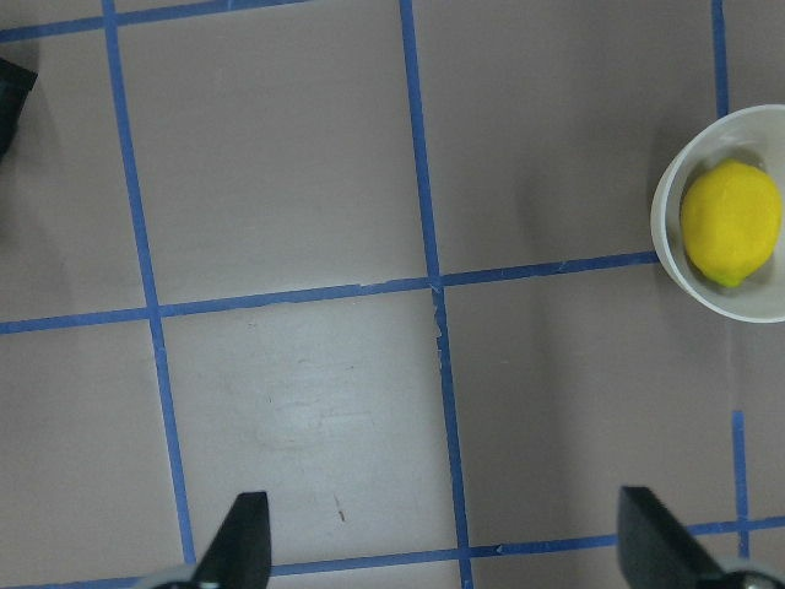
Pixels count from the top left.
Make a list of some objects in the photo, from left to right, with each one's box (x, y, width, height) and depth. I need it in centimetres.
black plastic object: [0, 59, 37, 101]; 45.6 cm
white bowl: [651, 104, 134, 219]; 43.5 cm
yellow fruit: [681, 160, 102, 127]; 40.7 cm

